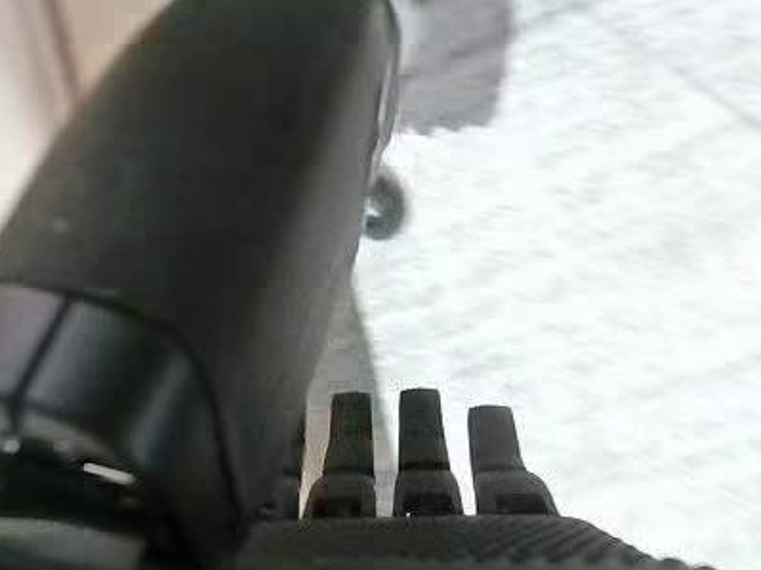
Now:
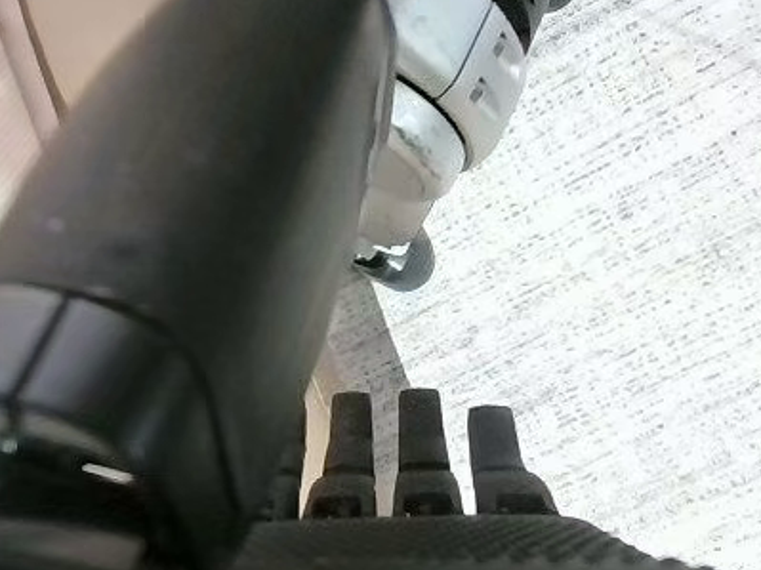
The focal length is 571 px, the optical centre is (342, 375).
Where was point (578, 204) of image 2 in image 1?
[548, 182]
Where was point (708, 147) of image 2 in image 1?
[677, 146]
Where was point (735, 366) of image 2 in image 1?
[666, 357]
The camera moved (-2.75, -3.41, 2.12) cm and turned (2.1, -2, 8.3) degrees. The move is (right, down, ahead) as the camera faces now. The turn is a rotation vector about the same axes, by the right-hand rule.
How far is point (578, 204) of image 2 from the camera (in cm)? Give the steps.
Match in image 1: (548, 182)
Lens distortion: small
Without the rotation = (548, 182) rotated by (-2.1, 2, -8.3) degrees = (539, 174)
Disparity in x = 539 − 578 = -39 px
Pixels from centre = 539 − 342 = 197 px
Depth = (focal length × move right − pixels from centre × move ahead) / disparity = (571 × (-2.75) − 197 × 2.12) / (-39) = (-1570.25 − 417.64) / (-39) = -1987.89 / (-39) = 51.0 cm
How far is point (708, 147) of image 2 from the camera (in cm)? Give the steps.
Match in image 1: (677, 146)
Lens distortion: small
Without the rotation = (677, 146) rotated by (-2.1, 2, -8.3) degrees = (663, 118)
Disparity in x = 663 − 708 = -45 px
Pixels from centre = 663 − 342 = 321 px
Depth = (focal length × move right − pixels from centre × move ahead) / disparity = (571 × (-2.75) − 321 × 2.12) / (-45) = (-1570.25 − 680.52) / (-45) = -2250.77 / (-45) = 50.0 cm
